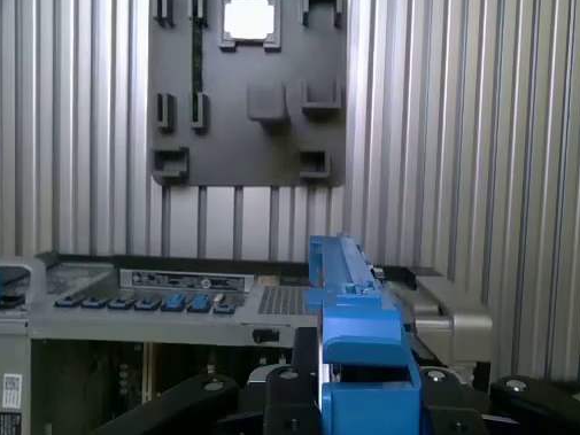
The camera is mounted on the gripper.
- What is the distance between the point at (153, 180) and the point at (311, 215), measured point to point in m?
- 0.174 m.
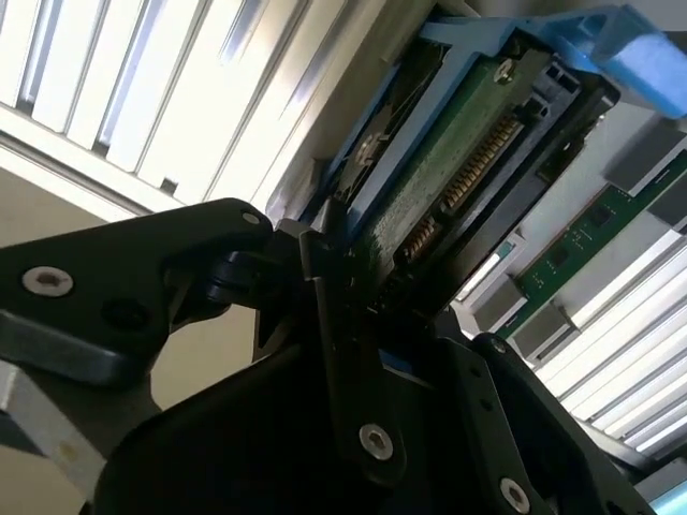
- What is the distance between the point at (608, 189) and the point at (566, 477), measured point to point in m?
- 0.195 m.
